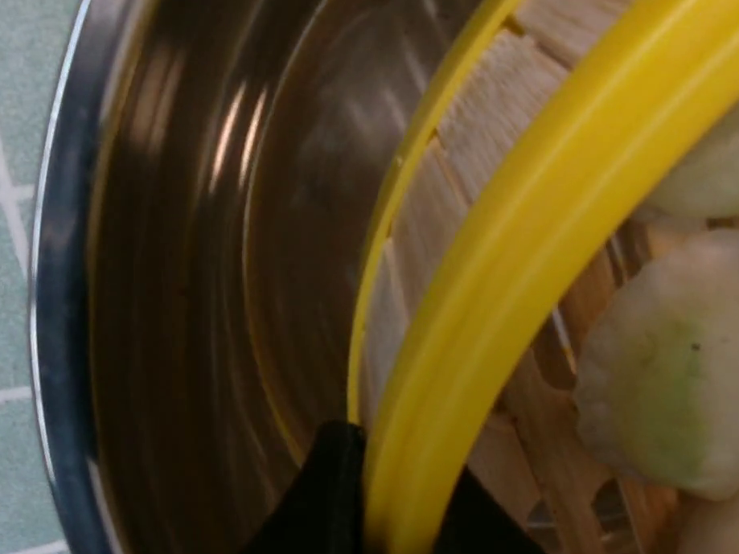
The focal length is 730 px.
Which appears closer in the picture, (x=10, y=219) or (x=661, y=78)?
(x=661, y=78)

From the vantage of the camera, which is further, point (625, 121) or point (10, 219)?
point (10, 219)

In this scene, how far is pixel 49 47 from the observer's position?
157mm

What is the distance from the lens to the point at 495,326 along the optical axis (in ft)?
0.230

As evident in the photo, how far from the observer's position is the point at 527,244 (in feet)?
0.222

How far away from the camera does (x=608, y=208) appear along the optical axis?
0.065 m

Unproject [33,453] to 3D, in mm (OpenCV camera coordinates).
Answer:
(-84, 44, 181)

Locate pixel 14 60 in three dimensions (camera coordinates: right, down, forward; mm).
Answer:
(-76, -46, 156)

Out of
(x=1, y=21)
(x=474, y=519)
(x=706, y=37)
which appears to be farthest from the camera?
(x=1, y=21)

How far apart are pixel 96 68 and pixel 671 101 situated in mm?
68

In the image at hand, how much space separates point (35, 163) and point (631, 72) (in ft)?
0.457

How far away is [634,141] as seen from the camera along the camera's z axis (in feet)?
0.205

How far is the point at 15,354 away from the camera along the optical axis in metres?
0.173

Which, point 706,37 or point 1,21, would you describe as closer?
point 706,37

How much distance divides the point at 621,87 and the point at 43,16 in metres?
0.135

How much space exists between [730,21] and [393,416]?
0.156 ft

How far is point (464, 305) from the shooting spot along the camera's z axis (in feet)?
0.236

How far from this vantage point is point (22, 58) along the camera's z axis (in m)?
0.156

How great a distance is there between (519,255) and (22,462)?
0.520 ft

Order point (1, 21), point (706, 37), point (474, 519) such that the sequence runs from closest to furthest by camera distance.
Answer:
point (706, 37)
point (474, 519)
point (1, 21)

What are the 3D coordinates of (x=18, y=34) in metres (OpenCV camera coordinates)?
(-0.074, -0.051, 0.155)

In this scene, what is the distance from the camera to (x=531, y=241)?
0.221 feet
